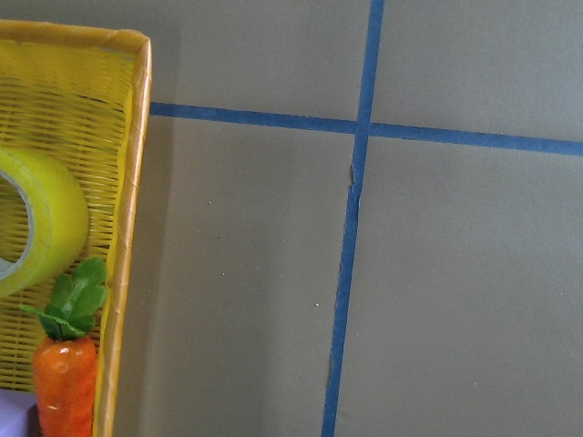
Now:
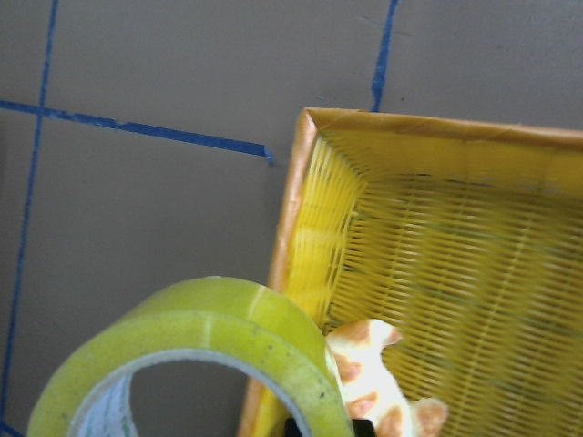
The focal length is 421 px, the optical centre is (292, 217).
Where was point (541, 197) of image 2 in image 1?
[11, 92]
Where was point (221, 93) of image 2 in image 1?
out of view
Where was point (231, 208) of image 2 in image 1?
out of view
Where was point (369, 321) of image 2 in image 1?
out of view
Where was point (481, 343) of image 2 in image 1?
out of view
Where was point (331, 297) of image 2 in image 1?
out of view
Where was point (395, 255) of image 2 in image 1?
out of view
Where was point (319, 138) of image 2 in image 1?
out of view
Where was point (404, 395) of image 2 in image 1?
out of view
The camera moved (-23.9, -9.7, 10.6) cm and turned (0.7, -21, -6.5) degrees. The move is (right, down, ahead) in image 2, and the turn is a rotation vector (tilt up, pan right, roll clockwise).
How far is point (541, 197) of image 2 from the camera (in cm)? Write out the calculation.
Same point in image 1: (11, 92)
Lens distortion: small
With the camera's turn undone = (11, 92) rotated by (-0.7, 21, 6.5) degrees = (210, 96)
Parallax in x = 210 - 541 = -331 px
Pixels from centre = 210 - 292 = -82 px
Depth = (focal length · move right - pixels from centre · move ahead) / parallax = (421 · (-23.9) - (-82) · 10.6) / (-331) = (-10061.9 - (-869.2)) / (-331) = -9192.7 / (-331) = 27.8 cm
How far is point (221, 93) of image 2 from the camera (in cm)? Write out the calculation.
Same point in image 1: out of view, so can't triangulate
Estimated depth ≈ 39.2 cm
